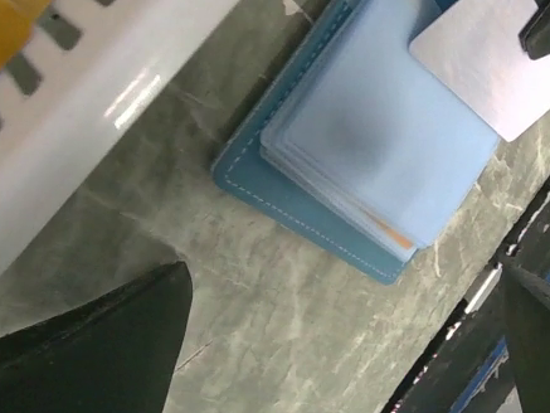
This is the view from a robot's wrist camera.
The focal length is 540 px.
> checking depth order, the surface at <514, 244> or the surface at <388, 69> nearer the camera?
surface at <388, 69>
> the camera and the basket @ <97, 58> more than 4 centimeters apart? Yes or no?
yes
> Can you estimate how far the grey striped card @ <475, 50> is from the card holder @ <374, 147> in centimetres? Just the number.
4.3
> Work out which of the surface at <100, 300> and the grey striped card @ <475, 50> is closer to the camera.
surface at <100, 300>
